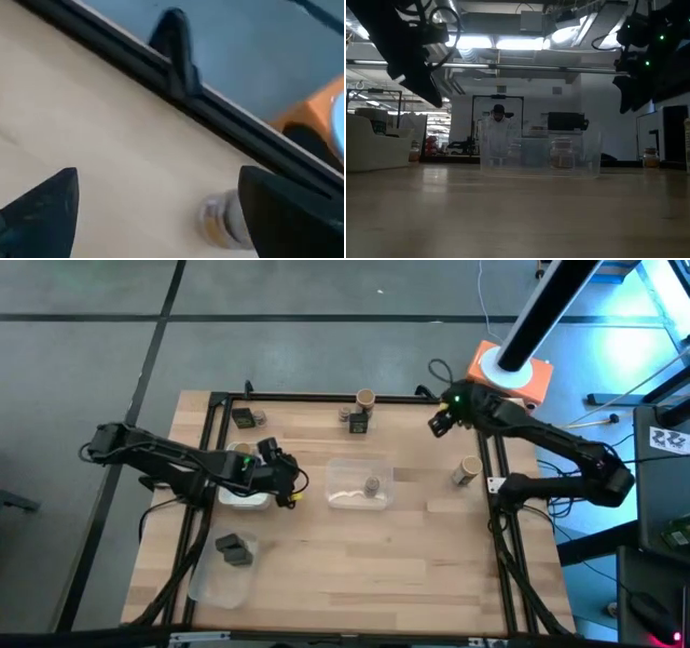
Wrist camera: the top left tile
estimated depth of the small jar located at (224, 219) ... 0.237 meters.
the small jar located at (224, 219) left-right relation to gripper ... Right.
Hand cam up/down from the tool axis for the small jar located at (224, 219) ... Down.
